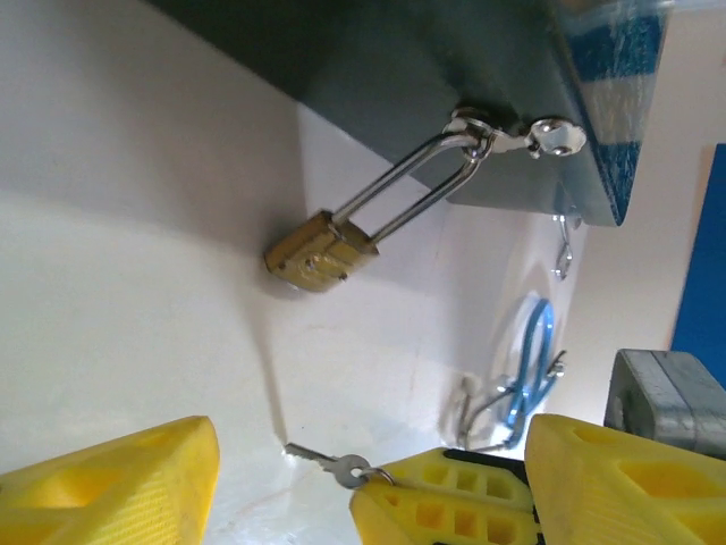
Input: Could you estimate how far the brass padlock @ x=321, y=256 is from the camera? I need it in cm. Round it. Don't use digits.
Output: fourteen centimetres
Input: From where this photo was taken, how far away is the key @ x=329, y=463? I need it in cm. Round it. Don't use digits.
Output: nineteen centimetres
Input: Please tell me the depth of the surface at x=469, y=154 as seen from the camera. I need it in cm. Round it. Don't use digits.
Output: thirteen centimetres
